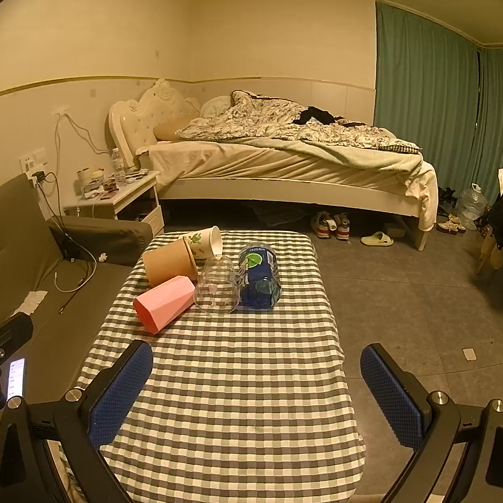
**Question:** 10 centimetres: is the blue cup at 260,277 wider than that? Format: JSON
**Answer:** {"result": false}

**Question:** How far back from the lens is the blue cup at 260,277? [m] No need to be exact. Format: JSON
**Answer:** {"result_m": 0.39}

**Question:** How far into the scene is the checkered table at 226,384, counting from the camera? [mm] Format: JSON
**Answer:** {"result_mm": 309}

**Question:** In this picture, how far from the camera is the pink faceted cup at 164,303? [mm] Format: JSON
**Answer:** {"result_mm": 355}

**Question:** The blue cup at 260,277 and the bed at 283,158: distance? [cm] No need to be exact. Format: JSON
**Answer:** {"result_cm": 114}

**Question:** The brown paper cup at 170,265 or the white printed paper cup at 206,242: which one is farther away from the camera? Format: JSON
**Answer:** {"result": "white printed paper cup"}

